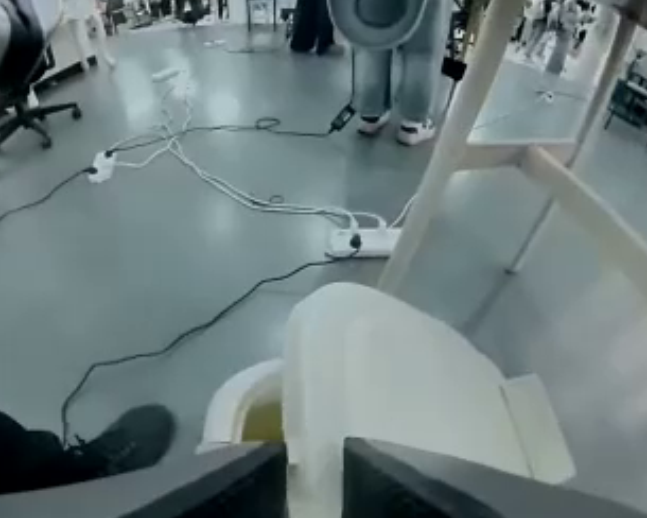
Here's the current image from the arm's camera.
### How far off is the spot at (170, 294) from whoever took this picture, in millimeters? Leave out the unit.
818

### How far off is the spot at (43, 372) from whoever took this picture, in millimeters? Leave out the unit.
631

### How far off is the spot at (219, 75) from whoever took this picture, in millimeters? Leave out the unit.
2106

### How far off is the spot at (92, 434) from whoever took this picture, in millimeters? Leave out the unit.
555

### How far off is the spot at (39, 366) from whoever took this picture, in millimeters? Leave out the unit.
641

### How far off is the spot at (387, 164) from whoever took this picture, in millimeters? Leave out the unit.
1305

